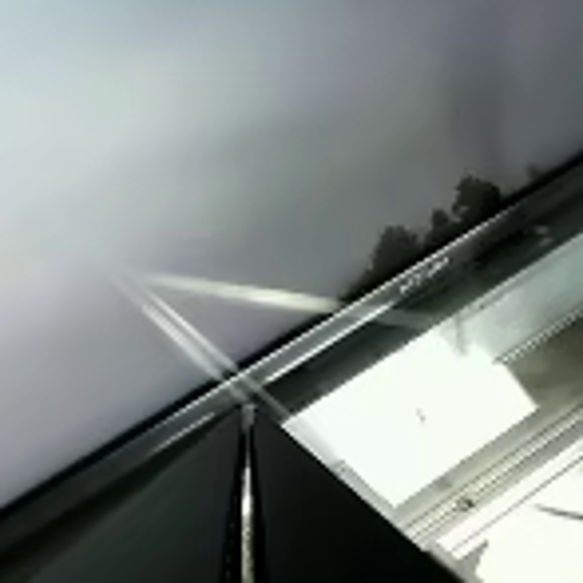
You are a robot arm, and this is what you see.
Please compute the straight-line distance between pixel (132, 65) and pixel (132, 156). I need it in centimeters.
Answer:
Approx. 3.5 centimeters
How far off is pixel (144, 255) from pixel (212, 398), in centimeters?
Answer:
Approx. 7.4 centimeters
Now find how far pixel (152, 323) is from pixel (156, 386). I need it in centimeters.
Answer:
Approx. 2.9 centimeters
